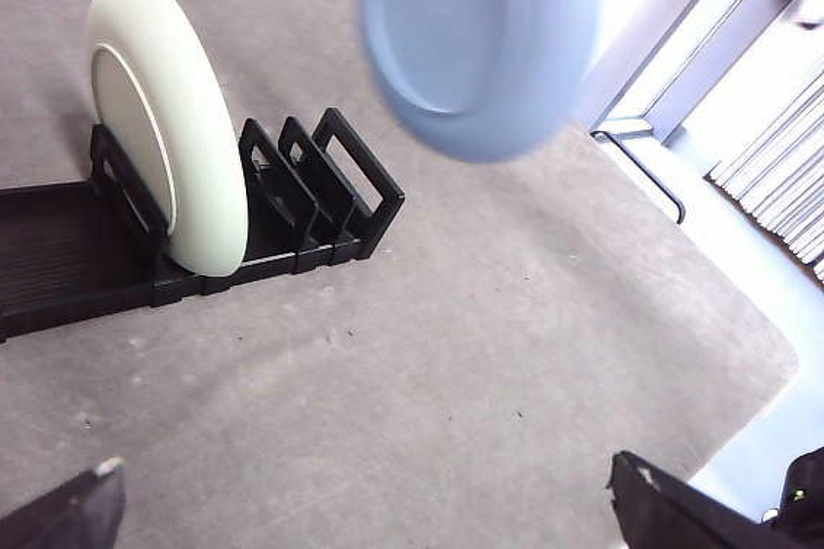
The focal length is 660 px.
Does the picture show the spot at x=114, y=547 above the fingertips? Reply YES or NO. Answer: NO.
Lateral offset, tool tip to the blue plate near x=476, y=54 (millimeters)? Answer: 55 mm right.
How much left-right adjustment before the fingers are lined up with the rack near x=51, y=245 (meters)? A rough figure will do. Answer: That's 0.23 m left.
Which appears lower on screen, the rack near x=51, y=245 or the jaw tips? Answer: The jaw tips are lower in the shot.
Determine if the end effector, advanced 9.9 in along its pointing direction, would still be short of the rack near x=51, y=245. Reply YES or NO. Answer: YES
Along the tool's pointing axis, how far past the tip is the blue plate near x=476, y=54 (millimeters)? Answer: About 268 mm.
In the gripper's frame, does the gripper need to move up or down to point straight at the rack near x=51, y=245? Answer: Go down.
